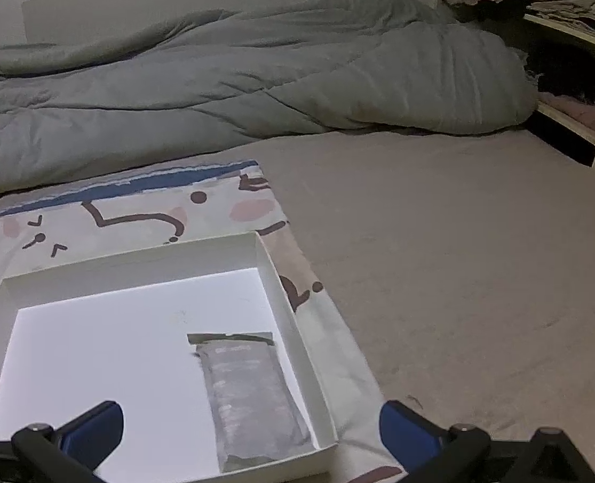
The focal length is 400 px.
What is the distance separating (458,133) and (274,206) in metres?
0.611

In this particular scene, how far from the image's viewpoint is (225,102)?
761 mm

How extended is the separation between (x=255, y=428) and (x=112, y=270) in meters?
0.253

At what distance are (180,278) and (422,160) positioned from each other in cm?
55.6

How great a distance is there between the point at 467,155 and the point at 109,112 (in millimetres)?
760

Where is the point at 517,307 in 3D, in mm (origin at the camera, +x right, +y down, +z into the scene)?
(284, 73, 450)

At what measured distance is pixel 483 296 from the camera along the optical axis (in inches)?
18.24

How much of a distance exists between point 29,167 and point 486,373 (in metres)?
0.822

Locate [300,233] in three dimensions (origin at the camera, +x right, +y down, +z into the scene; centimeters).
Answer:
(0.4, -1.2, 55.2)

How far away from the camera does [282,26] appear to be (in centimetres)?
95.8

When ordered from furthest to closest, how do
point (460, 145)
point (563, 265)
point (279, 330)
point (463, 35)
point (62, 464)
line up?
point (463, 35)
point (460, 145)
point (563, 265)
point (279, 330)
point (62, 464)

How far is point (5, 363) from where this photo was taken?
0.328m

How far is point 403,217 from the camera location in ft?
1.959

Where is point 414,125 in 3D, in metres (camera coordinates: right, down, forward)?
(0.279, -0.282, 0.889)

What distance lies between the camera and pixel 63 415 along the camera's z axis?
11.35 inches

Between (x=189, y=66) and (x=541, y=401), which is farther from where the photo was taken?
(x=189, y=66)

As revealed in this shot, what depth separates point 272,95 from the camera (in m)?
0.785

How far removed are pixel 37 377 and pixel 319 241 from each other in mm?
388

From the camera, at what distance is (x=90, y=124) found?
0.688m

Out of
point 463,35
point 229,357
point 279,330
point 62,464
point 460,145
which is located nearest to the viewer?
point 62,464

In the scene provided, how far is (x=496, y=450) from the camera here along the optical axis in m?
0.076

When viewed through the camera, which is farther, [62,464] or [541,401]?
[541,401]

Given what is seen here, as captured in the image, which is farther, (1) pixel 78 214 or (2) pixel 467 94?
(2) pixel 467 94
